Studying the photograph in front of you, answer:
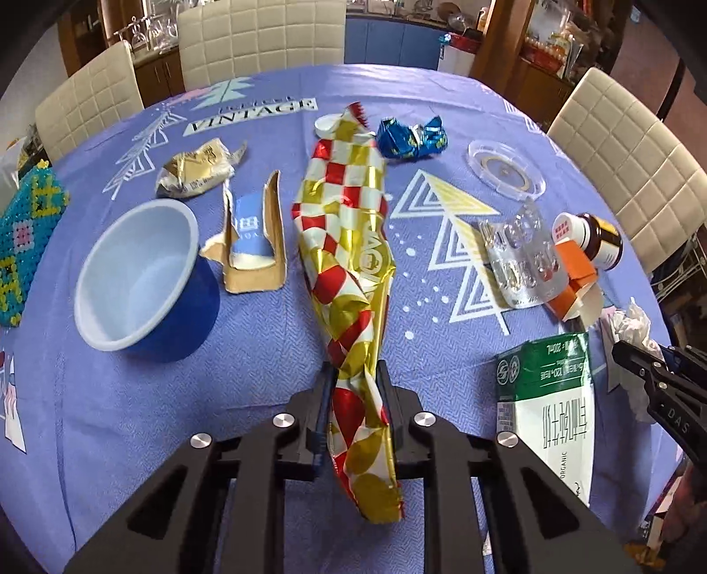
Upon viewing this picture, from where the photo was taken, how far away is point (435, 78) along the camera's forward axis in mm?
360

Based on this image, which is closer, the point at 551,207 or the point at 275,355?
the point at 275,355

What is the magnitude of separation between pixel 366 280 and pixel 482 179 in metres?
0.175

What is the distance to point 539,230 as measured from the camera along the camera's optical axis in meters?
0.154

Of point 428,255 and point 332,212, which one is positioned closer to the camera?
point 332,212

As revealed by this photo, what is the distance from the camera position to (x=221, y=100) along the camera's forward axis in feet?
0.933

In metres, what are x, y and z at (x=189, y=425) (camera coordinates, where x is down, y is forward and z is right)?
(0.067, 0.115, -0.087)

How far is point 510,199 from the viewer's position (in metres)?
0.207

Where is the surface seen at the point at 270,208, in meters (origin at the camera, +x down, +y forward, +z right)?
(-0.055, 0.150, -0.049)

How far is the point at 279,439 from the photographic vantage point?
7.1cm

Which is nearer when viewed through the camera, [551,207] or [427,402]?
[427,402]

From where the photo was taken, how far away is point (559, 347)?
104mm

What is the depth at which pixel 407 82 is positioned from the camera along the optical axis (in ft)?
1.073

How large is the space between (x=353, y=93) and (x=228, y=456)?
1.288ft

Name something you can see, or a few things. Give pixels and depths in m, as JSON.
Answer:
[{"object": "checkered foil wrapper", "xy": [349, 229], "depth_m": 0.133}, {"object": "tabletop", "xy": [458, 158], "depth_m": 0.227}]

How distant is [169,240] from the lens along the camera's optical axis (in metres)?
0.134

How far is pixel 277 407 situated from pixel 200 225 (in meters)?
0.141

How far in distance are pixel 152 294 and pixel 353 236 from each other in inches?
5.25
